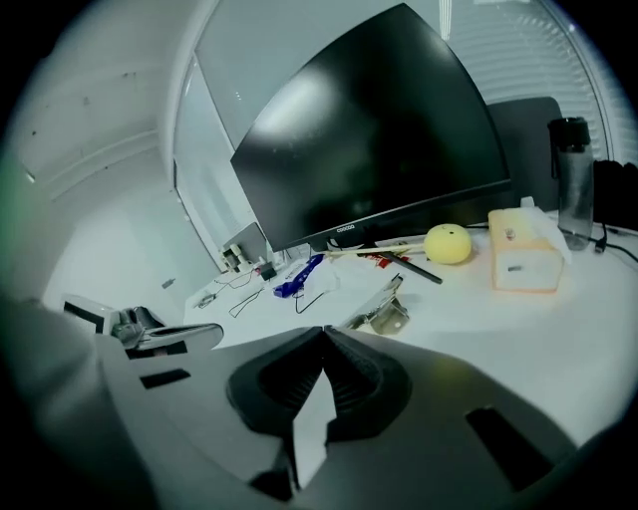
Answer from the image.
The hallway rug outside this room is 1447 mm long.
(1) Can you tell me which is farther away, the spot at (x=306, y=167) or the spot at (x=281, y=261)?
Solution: The spot at (x=281, y=261).
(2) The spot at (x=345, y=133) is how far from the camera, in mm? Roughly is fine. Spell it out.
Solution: Two hundred twenty-two millimetres.
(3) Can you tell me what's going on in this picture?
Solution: A gripper's-eye view shows a white desk with a large dark monitor, a clear bottle, a yellow item, a tissue pack and some scattered cables and small objects.
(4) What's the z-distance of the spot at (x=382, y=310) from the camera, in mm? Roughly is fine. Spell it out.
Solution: One hundred ninety-six millimetres.
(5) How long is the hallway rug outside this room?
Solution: The hallway rug is 1447 mm long.
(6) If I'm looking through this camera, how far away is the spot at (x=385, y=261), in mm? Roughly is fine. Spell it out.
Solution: Three hundred twenty-four millimetres.
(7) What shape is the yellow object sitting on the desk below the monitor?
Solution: Round, like a ball
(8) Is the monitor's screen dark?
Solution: Yes, the monitor's screen is dark.
